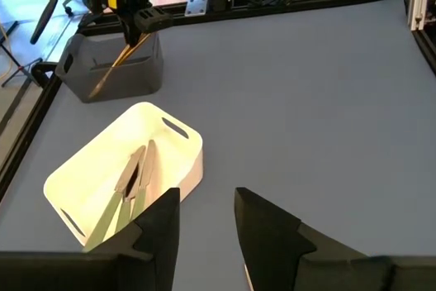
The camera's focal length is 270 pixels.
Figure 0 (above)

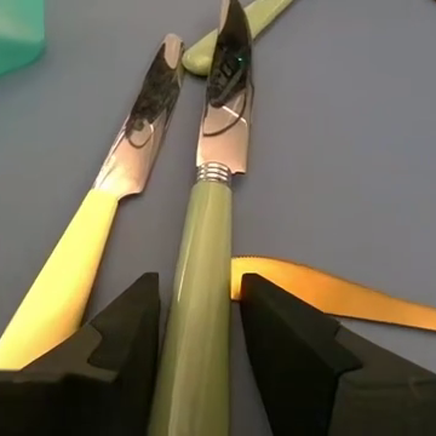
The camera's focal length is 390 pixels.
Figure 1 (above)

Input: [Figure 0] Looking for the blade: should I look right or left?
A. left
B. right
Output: A. left
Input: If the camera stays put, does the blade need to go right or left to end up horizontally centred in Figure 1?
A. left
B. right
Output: B. right
